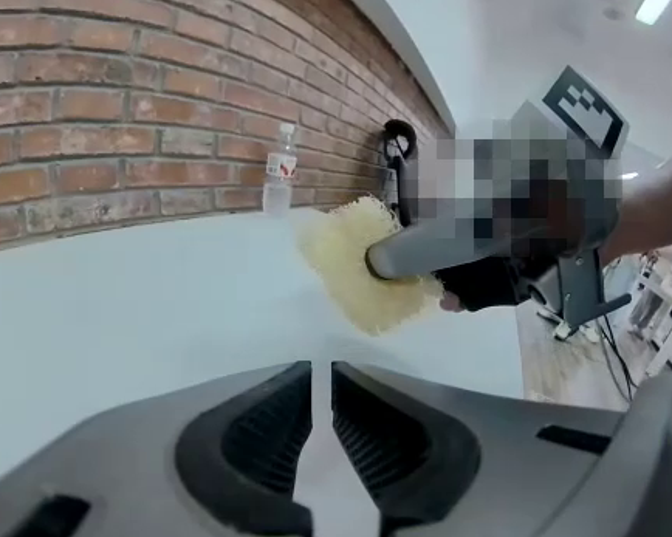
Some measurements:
(1) depth of the surface at <279, 44>
Use metres. No need to be exact.
Solution: About 0.41 metres.
(2) Tell me the distance from the viewpoint to the sponge at <361, 265>. Use metres. No need to be exact.
Solution: About 0.15 metres.
(3) What's the distance to the surface at <468, 234> from the camera position (metres)? No need to be exact.
Solution: About 0.12 metres.
